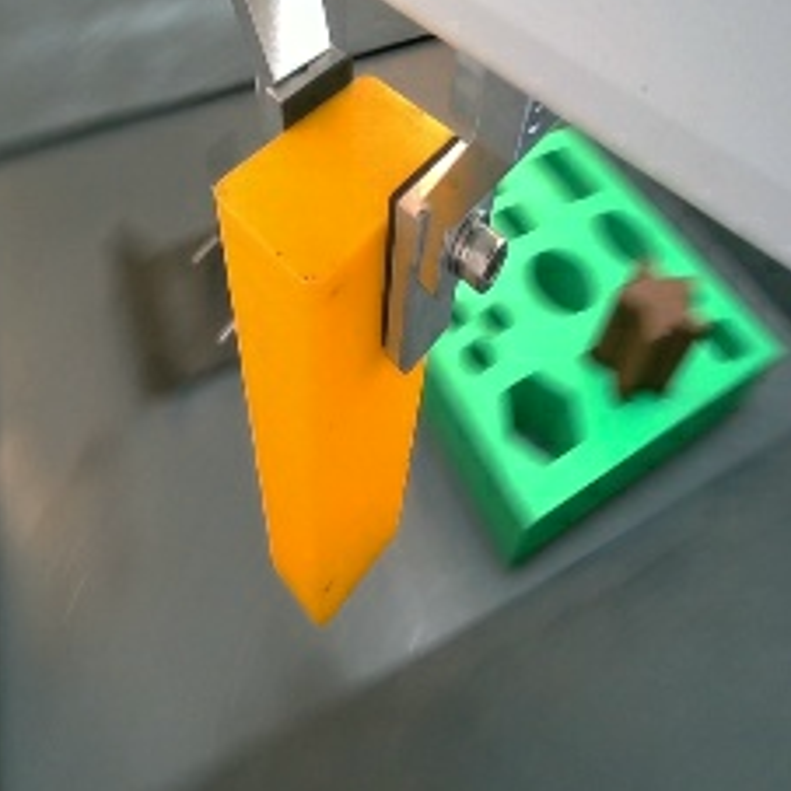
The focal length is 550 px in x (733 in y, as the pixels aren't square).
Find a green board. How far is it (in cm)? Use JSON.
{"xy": [540, 432], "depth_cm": 40.0}
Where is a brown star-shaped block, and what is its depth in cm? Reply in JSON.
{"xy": [652, 327], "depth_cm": 32.7}
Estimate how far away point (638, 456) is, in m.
0.360
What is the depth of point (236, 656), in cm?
33.4
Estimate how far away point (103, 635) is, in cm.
33.8
